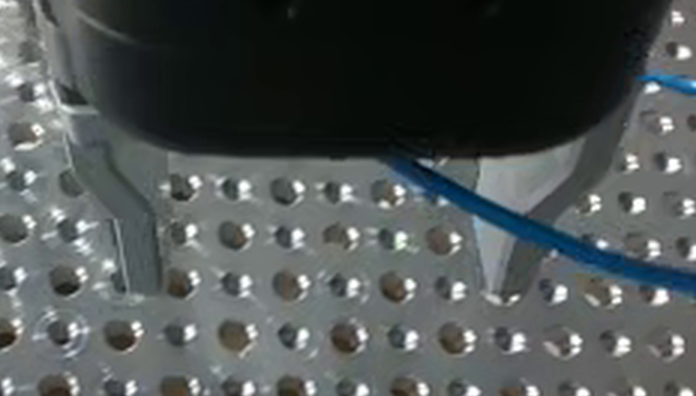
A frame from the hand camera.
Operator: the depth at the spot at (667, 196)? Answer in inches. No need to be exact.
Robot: 11
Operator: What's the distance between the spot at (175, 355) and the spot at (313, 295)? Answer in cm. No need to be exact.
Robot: 4
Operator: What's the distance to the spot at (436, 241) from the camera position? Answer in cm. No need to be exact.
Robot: 25
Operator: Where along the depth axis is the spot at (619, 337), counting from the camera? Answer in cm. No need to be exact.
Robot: 25
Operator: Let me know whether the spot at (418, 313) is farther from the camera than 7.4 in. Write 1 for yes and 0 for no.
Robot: 1
